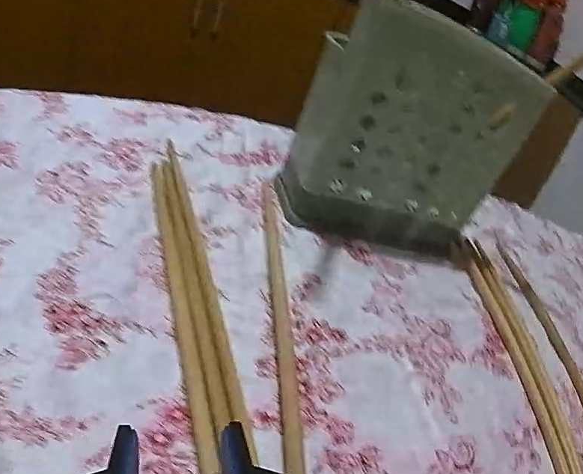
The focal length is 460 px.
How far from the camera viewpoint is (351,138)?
244 mm

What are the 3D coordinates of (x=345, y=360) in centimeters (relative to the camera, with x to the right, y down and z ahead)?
(2.5, 5.4, 20.1)

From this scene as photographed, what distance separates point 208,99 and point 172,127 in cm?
113.4

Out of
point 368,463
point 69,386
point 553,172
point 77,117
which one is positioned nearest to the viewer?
point 69,386

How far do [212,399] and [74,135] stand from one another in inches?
8.03

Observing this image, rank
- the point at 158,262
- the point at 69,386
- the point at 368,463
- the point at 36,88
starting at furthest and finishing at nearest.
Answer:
the point at 36,88 → the point at 158,262 → the point at 368,463 → the point at 69,386

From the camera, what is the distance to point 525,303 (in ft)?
1.055

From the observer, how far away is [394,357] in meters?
0.215

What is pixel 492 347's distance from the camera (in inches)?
10.17

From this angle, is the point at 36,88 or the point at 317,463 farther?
the point at 36,88

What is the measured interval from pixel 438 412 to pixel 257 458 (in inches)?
3.85

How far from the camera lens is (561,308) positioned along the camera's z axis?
1.149 ft

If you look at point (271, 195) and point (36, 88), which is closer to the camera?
point (271, 195)

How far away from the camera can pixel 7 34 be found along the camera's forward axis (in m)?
1.077

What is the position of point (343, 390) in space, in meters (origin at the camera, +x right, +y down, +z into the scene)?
(0.024, 0.063, 0.187)

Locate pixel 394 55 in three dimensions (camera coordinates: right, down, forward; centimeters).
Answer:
(5.4, -8.9, 21.2)

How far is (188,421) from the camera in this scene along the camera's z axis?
0.489 feet

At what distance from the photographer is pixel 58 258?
0.185 metres

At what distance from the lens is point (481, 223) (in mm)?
399

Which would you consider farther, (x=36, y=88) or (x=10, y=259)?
(x=36, y=88)

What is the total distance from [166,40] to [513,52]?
148.6cm

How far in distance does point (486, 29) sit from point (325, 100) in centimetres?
195.1

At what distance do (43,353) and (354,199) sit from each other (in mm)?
190
